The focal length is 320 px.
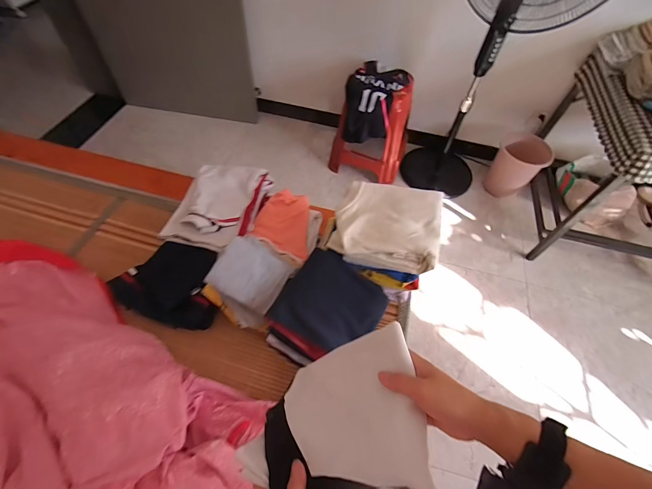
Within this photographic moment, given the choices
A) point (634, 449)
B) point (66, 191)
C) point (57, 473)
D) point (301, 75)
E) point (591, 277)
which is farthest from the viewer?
point (301, 75)

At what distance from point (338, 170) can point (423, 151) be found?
0.608m

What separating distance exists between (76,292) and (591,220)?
2303mm

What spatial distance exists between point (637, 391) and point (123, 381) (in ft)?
5.597

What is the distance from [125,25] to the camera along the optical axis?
168.3 cm

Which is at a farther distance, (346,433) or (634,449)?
(634,449)

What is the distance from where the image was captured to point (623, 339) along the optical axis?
1.327 m

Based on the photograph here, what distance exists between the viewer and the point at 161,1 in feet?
5.276

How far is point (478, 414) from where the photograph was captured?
12.57 inches

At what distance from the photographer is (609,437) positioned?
1.117 m

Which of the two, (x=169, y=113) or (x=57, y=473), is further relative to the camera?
(x=169, y=113)

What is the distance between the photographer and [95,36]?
170.6cm

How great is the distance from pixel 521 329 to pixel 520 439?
1200mm

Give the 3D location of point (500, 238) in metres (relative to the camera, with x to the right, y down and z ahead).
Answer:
(0.892, -0.030, 1.635)

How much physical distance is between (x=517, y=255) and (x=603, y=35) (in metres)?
1.075

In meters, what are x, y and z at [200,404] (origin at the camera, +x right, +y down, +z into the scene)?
(-0.257, 0.329, 0.658)

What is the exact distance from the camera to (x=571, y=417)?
1154 mm

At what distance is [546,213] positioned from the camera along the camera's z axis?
63.74 inches

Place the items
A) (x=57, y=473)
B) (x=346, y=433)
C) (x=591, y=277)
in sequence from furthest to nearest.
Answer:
(x=591, y=277), (x=57, y=473), (x=346, y=433)

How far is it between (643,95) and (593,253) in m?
0.710

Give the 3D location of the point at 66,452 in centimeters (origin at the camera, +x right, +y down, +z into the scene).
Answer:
(-46.0, 36.8, 56.7)

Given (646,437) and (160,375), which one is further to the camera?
(646,437)

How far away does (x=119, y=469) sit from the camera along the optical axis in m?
0.529
